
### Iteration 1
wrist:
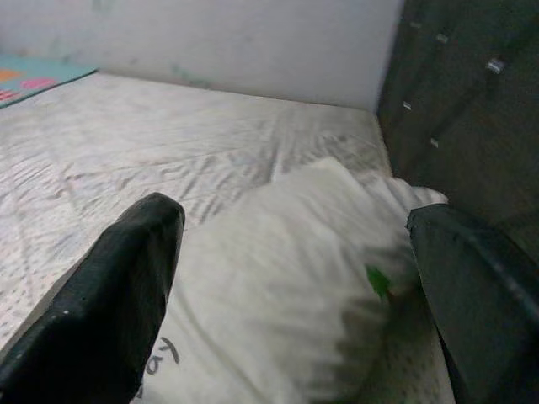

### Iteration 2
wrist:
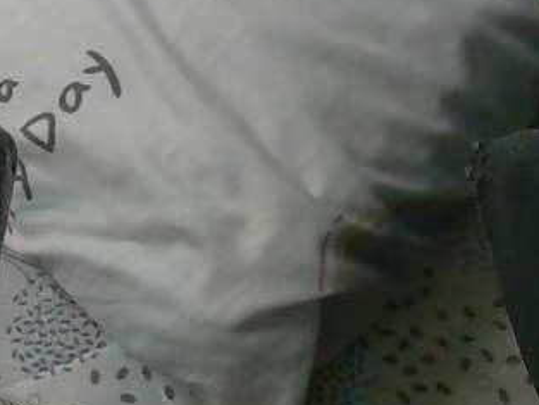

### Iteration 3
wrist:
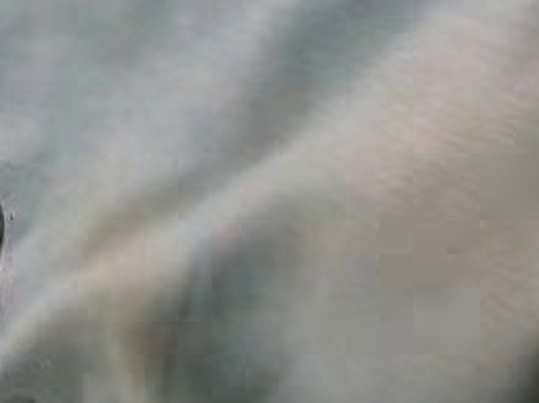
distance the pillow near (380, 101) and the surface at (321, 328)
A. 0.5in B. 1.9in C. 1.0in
C
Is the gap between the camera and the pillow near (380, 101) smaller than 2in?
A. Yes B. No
B
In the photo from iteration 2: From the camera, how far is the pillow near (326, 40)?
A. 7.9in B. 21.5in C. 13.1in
C
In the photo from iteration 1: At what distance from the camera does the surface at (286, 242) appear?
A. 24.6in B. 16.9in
B
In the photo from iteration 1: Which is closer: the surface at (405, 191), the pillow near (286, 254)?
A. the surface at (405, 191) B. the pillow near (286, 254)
B
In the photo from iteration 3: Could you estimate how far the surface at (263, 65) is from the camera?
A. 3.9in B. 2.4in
A
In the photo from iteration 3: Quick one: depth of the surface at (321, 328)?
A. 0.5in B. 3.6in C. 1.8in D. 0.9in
B
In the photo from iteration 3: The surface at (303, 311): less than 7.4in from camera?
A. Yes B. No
A
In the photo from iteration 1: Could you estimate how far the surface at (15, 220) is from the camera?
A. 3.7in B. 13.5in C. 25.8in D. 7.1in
C
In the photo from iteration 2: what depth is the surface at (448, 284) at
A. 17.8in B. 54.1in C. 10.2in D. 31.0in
A
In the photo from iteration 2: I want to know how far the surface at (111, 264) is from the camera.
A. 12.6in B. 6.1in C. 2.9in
A
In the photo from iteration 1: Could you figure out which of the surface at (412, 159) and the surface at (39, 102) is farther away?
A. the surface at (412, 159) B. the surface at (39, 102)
B
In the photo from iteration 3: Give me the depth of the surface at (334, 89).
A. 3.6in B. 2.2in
A
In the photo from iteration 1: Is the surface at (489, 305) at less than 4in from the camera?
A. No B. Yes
B
